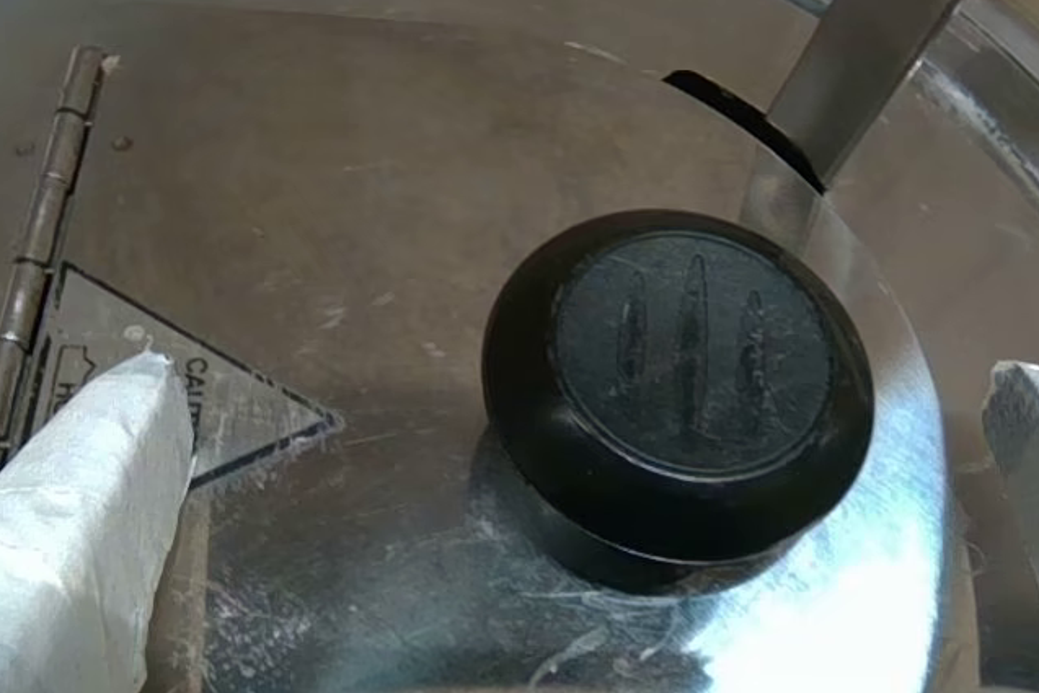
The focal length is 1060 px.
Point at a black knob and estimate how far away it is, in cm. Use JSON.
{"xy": [679, 392], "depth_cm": 11.8}
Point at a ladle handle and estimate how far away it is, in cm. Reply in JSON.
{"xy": [891, 10], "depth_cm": 14.4}
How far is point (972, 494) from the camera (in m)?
0.144
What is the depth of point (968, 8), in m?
0.178
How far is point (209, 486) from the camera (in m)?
0.134
